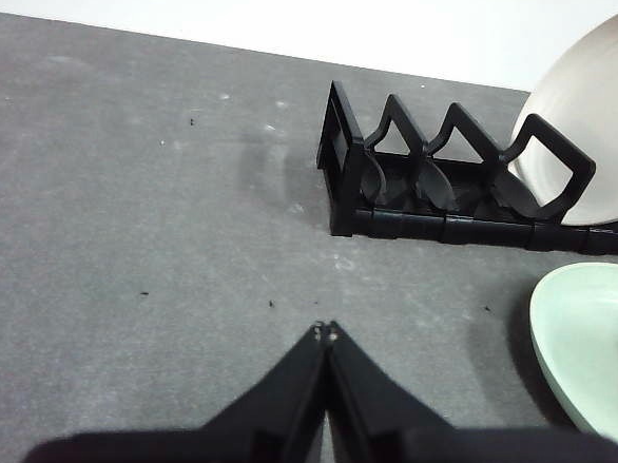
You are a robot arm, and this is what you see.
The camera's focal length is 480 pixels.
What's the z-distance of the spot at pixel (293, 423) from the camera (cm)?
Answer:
8.2 centimetres, roughly.
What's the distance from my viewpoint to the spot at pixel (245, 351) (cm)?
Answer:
25.8 centimetres.
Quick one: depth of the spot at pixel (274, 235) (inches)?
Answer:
The depth is 13.7 inches.
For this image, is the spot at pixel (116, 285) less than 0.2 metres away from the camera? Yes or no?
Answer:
No
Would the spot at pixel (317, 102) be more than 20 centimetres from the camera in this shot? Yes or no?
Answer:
Yes
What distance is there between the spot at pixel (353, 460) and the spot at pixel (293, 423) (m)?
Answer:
About 0.014 metres, straight-line.
